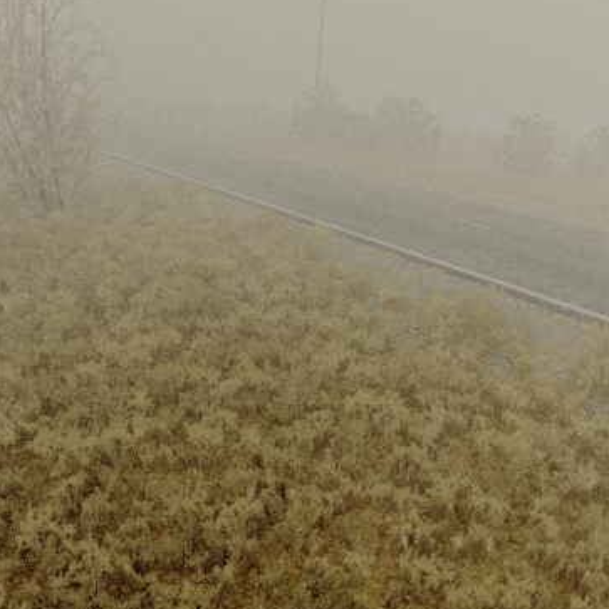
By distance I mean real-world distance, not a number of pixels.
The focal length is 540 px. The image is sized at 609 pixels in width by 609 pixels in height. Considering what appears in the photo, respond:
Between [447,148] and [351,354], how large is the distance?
2700cm

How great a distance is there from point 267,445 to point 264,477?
0.64 meters

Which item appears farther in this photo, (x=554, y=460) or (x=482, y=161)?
(x=482, y=161)

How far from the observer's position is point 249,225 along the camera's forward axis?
16.7m

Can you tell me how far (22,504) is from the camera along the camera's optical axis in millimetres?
5831

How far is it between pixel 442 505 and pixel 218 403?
380 centimetres

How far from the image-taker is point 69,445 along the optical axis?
254 inches

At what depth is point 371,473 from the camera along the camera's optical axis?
6638mm

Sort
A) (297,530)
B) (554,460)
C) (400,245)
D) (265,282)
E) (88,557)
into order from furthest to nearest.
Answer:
(400,245) > (265,282) > (554,460) > (297,530) > (88,557)

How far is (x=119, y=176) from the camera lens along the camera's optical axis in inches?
878

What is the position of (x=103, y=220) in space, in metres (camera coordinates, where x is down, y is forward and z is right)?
(-2.63, 17.21, -6.34)

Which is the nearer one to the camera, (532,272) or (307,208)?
(532,272)

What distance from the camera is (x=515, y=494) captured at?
6502 mm

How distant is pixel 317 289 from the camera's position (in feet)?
38.4

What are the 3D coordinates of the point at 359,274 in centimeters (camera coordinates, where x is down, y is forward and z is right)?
(-64, 1162, 121)

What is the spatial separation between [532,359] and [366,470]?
4070mm

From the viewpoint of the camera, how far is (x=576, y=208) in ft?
68.7

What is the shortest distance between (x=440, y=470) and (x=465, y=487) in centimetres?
41

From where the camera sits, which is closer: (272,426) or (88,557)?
(88,557)

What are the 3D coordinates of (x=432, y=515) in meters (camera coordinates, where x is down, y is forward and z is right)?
(2.54, 6.31, 1.53)

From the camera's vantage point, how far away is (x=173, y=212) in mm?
18646

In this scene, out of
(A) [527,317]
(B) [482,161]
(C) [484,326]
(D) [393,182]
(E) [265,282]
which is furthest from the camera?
(B) [482,161]

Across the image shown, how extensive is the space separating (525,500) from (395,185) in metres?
18.1
